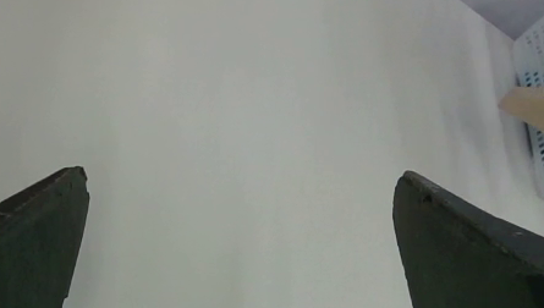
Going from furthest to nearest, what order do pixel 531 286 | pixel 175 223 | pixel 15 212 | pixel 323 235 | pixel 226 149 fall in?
1. pixel 323 235
2. pixel 226 149
3. pixel 175 223
4. pixel 15 212
5. pixel 531 286

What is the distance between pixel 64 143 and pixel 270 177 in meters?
0.163

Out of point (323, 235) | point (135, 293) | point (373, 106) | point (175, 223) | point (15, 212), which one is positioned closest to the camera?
point (15, 212)

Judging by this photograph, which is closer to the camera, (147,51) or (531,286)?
(531,286)

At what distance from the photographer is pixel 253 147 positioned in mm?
411

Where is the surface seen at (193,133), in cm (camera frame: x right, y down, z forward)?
(-5.7, -1.5, 37.7)

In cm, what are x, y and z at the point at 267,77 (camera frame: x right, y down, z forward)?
(-0.5, -6.5, 44.9)

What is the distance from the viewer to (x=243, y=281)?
365 millimetres

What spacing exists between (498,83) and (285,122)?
1.510 feet

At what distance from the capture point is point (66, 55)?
1.077ft

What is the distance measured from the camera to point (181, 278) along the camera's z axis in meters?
0.334

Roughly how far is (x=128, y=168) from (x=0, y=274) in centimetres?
24.2

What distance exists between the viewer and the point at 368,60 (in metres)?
0.566

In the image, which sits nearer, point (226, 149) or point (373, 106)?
point (226, 149)

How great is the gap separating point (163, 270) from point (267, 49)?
0.721 feet

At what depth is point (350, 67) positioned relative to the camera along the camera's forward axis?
537 mm

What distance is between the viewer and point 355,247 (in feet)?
1.482

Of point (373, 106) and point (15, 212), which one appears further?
point (373, 106)

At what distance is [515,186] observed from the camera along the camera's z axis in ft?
2.269

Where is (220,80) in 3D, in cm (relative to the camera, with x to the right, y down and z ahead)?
(-4.1, -5.8, 41.1)

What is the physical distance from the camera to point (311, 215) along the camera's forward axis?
42.8cm

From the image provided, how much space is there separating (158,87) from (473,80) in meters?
0.502

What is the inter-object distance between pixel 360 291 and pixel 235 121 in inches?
6.68
